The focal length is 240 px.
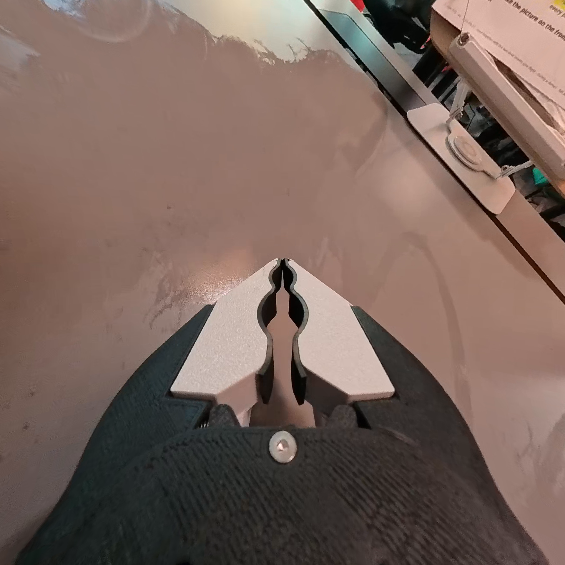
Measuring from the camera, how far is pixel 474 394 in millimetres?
224

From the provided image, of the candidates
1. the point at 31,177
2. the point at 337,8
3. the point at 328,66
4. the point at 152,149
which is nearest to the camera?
the point at 31,177

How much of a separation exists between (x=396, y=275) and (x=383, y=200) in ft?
0.328

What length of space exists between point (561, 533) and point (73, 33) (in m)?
0.602

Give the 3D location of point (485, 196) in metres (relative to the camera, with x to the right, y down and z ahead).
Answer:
(0.335, -0.142, 0.391)

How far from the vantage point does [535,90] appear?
27.3cm

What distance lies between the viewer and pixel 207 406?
0.201 feet

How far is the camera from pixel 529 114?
26.9 cm

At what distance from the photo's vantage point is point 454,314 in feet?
0.842

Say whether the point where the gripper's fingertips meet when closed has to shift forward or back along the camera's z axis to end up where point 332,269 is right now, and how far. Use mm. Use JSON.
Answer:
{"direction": "forward", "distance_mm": 66}

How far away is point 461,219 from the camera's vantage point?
0.340m

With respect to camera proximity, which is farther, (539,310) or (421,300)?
(539,310)

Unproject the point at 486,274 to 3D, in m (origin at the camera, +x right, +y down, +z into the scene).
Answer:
(0.265, -0.010, 0.308)

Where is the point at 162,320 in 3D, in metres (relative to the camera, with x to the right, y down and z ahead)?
(-0.076, 0.024, 0.151)

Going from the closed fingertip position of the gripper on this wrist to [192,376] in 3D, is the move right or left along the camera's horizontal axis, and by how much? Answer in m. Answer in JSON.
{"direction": "left", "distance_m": 0.026}

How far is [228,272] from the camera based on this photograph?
17.9cm

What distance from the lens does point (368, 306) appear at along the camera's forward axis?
0.217 metres

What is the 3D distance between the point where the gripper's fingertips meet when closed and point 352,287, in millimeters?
94

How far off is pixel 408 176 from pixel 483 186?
0.596ft

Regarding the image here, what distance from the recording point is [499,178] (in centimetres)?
43.9

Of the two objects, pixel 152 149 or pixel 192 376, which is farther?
pixel 152 149

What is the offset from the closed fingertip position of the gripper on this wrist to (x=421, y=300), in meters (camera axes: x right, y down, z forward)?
(0.144, 0.033, 0.093)

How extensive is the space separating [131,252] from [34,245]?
0.161 ft

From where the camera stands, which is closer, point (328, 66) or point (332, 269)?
point (332, 269)

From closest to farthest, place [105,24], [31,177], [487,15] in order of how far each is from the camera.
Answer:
1. [31,177]
2. [105,24]
3. [487,15]

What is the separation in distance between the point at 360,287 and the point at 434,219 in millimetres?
179

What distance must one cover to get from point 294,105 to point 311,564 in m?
0.368
